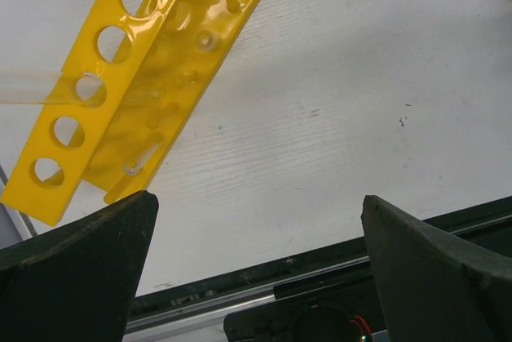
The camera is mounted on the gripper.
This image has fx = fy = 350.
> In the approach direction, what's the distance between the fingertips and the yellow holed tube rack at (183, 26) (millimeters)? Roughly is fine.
Around 178 millimetres.
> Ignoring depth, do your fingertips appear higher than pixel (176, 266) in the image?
Yes.
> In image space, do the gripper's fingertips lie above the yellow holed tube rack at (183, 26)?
No.
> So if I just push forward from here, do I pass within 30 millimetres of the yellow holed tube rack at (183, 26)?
No.
